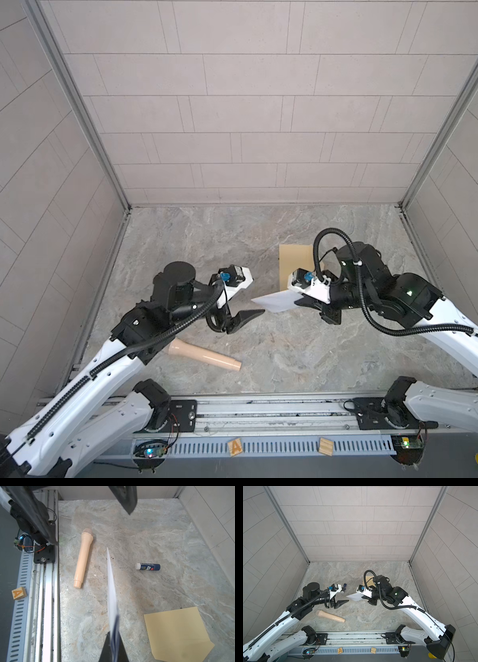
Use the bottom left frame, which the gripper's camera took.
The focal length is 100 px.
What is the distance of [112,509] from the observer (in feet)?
1.791

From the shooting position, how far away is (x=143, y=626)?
333 millimetres

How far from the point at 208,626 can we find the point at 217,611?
7.9 cm

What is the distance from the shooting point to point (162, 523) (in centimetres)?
55.8

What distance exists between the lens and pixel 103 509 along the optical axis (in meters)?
0.535

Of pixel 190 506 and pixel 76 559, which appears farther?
pixel 190 506

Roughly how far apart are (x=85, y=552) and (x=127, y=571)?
0.181 m

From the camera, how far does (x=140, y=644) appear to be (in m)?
0.309

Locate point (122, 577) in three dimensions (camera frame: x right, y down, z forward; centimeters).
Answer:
(1.7, 1.4, 39.5)

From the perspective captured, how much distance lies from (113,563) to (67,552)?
193mm

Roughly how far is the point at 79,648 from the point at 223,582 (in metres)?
0.639

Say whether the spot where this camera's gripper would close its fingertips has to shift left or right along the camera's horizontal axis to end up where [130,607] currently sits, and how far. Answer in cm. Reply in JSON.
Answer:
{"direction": "right", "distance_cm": 5.0}

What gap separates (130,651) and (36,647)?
0.280 metres

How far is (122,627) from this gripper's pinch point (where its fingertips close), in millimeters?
257

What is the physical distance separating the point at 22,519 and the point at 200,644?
0.673 metres

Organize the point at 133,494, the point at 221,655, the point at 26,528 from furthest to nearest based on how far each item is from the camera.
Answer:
the point at 221,655, the point at 26,528, the point at 133,494

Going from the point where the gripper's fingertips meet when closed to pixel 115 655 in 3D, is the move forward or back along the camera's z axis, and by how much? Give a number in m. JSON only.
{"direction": "back", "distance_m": 0.028}

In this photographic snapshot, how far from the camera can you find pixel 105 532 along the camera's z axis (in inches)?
18.73

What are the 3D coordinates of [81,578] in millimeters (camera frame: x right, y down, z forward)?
(-130, 17, 344)

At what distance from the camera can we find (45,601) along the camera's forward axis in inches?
12.39

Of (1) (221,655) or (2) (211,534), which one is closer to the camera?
(1) (221,655)

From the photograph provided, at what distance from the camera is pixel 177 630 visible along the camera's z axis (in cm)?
34.6

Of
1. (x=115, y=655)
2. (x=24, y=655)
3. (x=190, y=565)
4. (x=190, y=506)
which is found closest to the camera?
(x=115, y=655)

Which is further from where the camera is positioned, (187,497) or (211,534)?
(187,497)

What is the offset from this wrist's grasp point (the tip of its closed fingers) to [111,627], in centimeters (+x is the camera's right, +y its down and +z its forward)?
(-0.1, -0.8, 0.2)

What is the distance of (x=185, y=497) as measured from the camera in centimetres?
66.5

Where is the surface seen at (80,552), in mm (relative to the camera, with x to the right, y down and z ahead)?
(-144, -78, 378)
